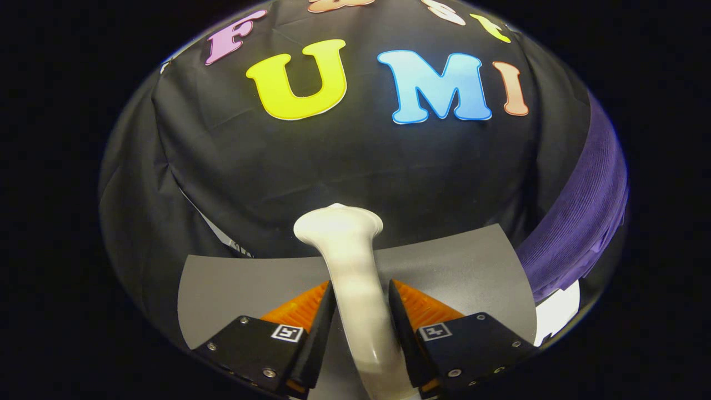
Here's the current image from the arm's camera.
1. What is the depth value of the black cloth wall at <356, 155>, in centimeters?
Its depth is about 55.7 cm.
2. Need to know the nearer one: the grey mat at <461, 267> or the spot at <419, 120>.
Closer: the grey mat at <461, 267>
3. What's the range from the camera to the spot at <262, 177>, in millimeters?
Estimated at 542 mm.
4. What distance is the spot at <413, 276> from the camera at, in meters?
Roughly 0.189 m.
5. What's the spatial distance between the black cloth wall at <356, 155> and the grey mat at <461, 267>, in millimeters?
Roughly 480 mm.
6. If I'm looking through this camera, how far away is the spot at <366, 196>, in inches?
Maybe 25.9 in.
